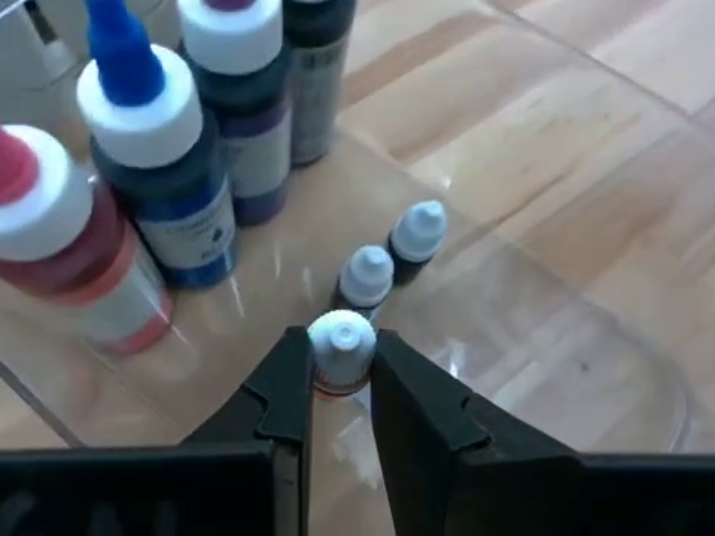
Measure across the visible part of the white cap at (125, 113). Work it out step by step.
Physical span ~ 2.6 cm
Edges: (86, 124), (197, 94)
Span in pixels = sqrt((197 - 86)**2 + (124 - 94)**2) = 115 px
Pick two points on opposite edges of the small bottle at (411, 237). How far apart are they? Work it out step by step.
Physical span ~ 1.8 cm
Edges: (397, 224), (431, 257)
Span in pixels = sqrt((431 - 397)**2 + (257 - 224)**2) = 47 px
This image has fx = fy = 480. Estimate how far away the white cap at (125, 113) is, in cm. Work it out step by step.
Distance = focal length * physical span / span in pixels = 480 * 2.6 / 115 = 10.9 cm
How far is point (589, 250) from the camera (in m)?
0.216
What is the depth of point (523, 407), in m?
0.188
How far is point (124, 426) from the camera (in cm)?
17.6
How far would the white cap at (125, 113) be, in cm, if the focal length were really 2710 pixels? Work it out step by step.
Distance = focal length * physical span / span in pixels = 2710 * 2.6 / 115 = 61.3 cm
